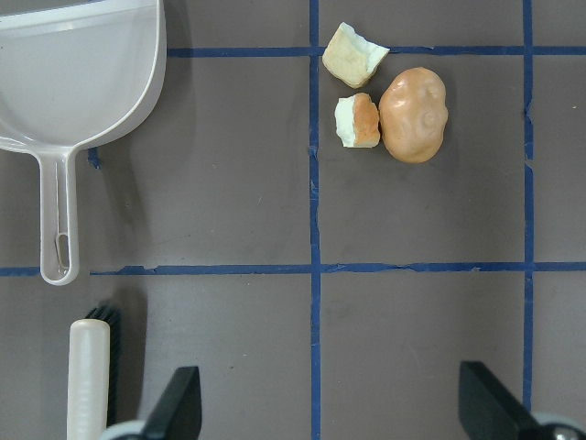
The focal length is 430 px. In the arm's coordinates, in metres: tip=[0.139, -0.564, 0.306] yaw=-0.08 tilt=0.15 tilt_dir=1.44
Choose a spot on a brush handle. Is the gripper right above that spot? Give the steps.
Brush handle: pixel (88, 334)
Going straight down, the gripper lands at: (305, 282)
Error right in the picture ≈ -0.216 m
Error up in the picture ≈ -0.040 m
Picture right, in the arm's axes = (cos(yaw), sin(yaw)) = (cos(-0.08), sin(-0.08)) = (0.997, -0.080)
Picture up, in the arm's axes = (-sin(yaw), cos(yaw)) = (0.080, 0.997)
Move = error right × picture right + error up × picture up = -0.216 × (0.997, -0.080) + (-0.040) × (0.080, 0.997) = (-0.219, -0.023) m
Goal = tip + move = (0.139, -0.564) + (-0.219, -0.023) = (-0.080, -0.587) m
Distance to move = √((-0.219)² + (-0.023)²) = 0.220 m
Lined up (within 0.02 m)? 0.220 ≥ 0.02, so no
